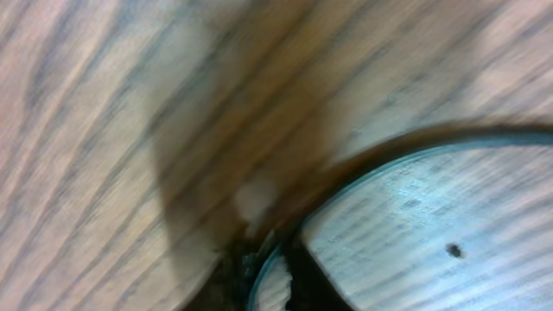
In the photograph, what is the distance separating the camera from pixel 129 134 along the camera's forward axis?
0.080m

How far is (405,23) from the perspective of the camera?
0.210 ft

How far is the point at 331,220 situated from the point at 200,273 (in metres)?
0.052

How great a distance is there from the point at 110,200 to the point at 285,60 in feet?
0.236

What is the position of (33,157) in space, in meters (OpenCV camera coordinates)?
(-0.075, 0.001, 0.086)

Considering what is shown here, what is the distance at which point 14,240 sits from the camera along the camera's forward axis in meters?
0.101

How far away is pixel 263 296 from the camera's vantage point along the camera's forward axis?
105 mm

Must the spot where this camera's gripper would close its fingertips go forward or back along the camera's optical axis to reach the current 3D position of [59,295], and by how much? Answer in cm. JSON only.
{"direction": "forward", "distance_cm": 1.8}

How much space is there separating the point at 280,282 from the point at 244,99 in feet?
0.222

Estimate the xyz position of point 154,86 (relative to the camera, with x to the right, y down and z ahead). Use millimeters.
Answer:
(-32, -18, 74)

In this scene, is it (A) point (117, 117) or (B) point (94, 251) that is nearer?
(A) point (117, 117)

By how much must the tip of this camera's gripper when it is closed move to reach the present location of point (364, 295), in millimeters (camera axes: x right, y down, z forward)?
(33, 17, 7)

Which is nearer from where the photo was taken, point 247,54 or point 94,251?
point 247,54

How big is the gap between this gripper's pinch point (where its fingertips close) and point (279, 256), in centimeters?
0.2

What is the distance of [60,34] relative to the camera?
0.230 feet

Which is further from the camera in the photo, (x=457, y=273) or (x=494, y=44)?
(x=457, y=273)

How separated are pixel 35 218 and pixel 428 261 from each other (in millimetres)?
135

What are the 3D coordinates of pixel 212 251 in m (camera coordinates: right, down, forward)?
(-0.021, 0.034, 0.097)

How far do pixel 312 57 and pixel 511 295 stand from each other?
0.107 m

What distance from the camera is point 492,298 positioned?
0.098m

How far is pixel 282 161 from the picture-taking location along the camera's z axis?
81 mm

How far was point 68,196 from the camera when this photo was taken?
9.1 cm

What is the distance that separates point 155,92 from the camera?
0.245 feet

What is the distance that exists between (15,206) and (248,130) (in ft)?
0.284

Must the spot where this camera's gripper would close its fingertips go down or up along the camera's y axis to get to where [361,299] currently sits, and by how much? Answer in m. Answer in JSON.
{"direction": "down", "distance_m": 0.019}
